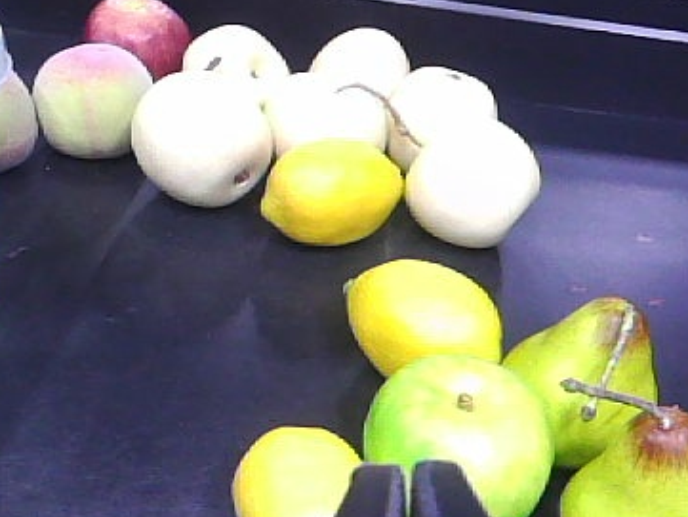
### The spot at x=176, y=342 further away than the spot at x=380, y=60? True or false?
False.

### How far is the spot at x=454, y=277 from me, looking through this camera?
Estimated at 47.6 centimeters.

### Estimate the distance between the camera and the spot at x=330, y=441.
Close to 38.1 centimeters.

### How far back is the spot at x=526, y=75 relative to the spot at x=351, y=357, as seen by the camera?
The spot at x=526, y=75 sits 29.9 centimeters further back.

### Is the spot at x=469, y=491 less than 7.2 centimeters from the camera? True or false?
False.

